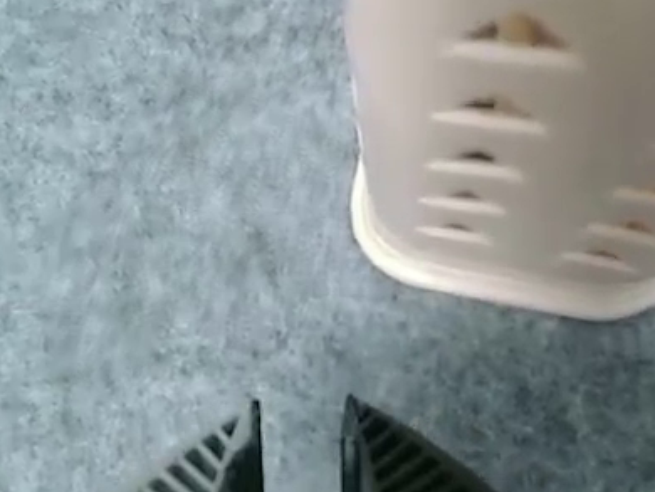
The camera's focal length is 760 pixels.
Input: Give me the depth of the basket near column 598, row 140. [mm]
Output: Roughly 87mm
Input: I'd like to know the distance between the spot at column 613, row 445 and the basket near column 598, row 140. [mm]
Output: Roughly 78mm
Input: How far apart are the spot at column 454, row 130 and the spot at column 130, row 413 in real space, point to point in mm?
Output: Roughly 89mm
